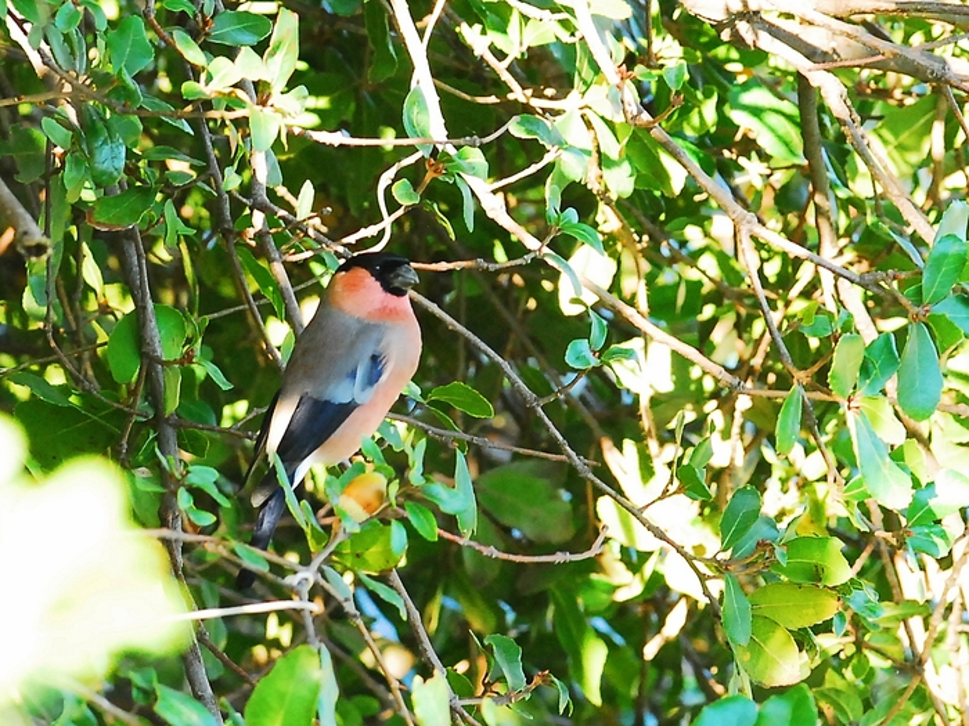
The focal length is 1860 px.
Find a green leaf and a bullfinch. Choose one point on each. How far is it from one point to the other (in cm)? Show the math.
Green leaf: at (579, 643), depth ≈ 76.5 cm
Bullfinch: at (338, 378), depth ≈ 75.8 cm
Difference in the image plane ≈ 14.7 cm
Depth difference = 76.5 − 75.8 = 0.7 cm
Total distance = √(difference in the image plane² + depth difference²) = √(14.7² + 0.7²) = 14.7 cm
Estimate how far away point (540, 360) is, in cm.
80.9
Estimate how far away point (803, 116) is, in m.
0.74
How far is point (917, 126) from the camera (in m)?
0.77
